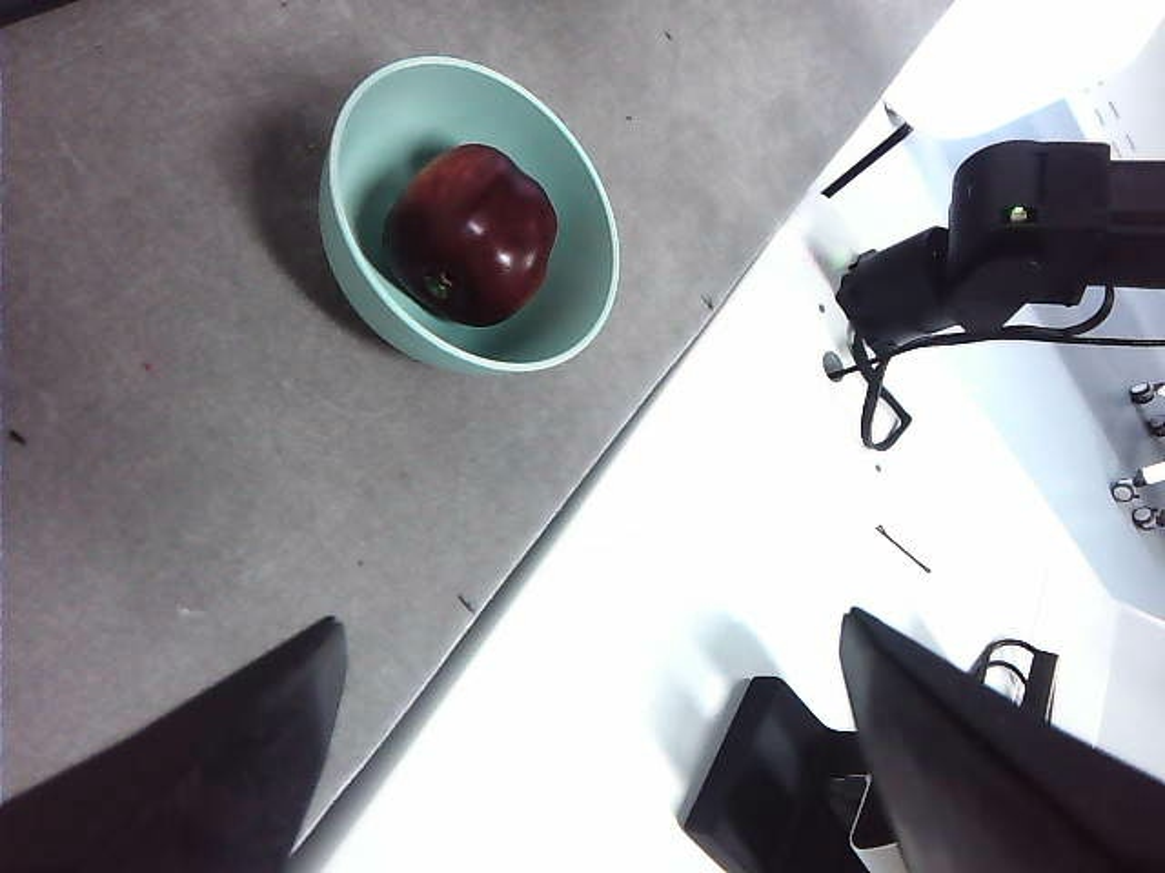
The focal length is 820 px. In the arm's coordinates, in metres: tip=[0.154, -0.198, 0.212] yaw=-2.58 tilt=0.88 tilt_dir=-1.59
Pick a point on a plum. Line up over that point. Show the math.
Plum: at (476, 235)
Spot straight below the gripper: (272, 691)
Error right in the image ≈ 0.038 m
Error up in the image ≈ 0.160 m
Image right, in the arm's axes = (cos(yaw), sin(yaw)) = (cos(-2.58), sin(-2.58)) = (-0.846, -0.533)
Image up, in the arm's axes = (-sin(yaw), cos(yaw)) = (0.533, -0.846)
Move = error right * image right + error up * image up = 0.038 * (-0.846, -0.533) + 0.160 * (0.533, -0.846) = (0.053, -0.156) m
New position = tip + move = (0.154, -0.198) + (0.053, -0.156) = (0.207, -0.354) m
Length of the move = sqrt(0.053^2 + (-0.156)^2) = 0.165 m
Lined up to begin with (within 0.02 m)? 0.165 >= 0.02, so no
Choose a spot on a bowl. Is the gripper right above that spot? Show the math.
Bowl: at (587, 255)
Spot straight below the gripper: (272, 691)
Error right in the image ≈ 0.095 m
Error up in the image ≈ 0.177 m
Image right, in the arm's axes = (cos(yaw), sin(yaw)) = (cos(-2.58), sin(-2.58)) = (-0.846, -0.533)
Image up, in the arm's axes = (-sin(yaw), cos(yaw)) = (0.533, -0.846)
Move = error right * image right + error up * image up = 0.095 * (-0.846, -0.533) + 0.177 * (0.533, -0.846) = (0.014, -0.200) m
New position = tip + move = (0.154, -0.198) + (0.014, -0.200) = (0.168, -0.398) m
Length of the move = sqrt(0.014^2 + (-0.200)^2) = 0.200 m
Lined up (within 0.02 m)? 0.200 >= 0.02, so no
